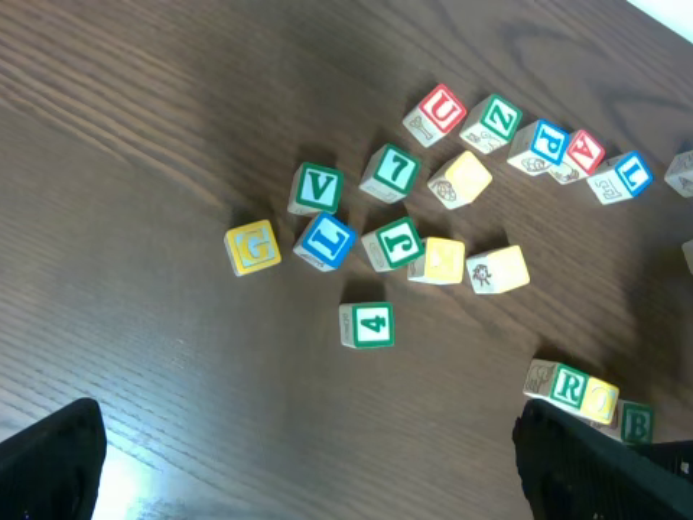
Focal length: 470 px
Is the block near x=439, y=113's width under 0.072 meters? Return a boolean.
Answer: True
Is the yellow cube near x=462, y=179's width under 0.071 meters? Return a boolean.
Answer: True
Is the blue-lettered cube near x=327, y=239's width under 0.07 meters? Return a boolean.
Answer: True
